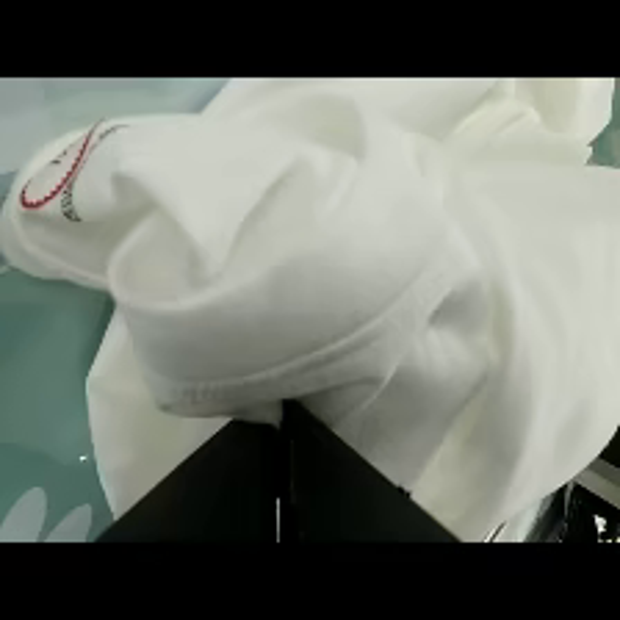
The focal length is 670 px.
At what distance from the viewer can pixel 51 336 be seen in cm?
18.2

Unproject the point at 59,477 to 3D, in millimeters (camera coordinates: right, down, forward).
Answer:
(-67, 46, 194)

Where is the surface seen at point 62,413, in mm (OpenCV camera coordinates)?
(-65, 27, 190)

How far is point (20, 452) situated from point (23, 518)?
2.0 centimetres

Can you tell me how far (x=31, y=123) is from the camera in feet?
0.543

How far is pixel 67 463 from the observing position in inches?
7.70

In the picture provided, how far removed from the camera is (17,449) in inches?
7.18

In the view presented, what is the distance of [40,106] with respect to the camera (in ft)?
0.546

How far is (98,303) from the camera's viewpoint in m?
0.189

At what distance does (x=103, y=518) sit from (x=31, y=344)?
64mm

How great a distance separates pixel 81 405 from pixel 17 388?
0.021 m

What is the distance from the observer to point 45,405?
18.6 centimetres

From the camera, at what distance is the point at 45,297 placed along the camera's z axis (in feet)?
0.582

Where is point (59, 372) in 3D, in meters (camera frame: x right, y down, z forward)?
(-0.064, 0.014, 0.186)

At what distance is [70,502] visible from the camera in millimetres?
199
